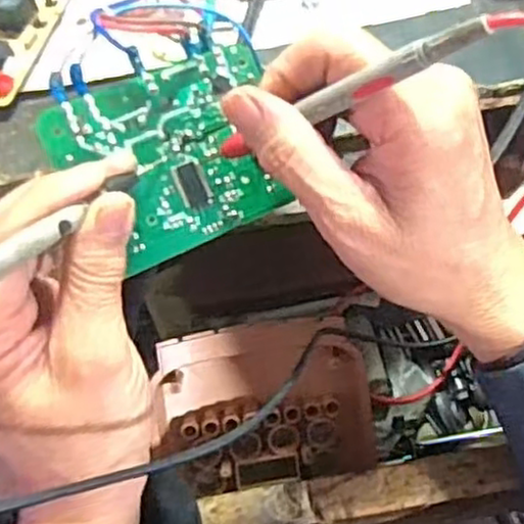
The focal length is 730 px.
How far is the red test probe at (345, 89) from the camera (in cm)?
25.1
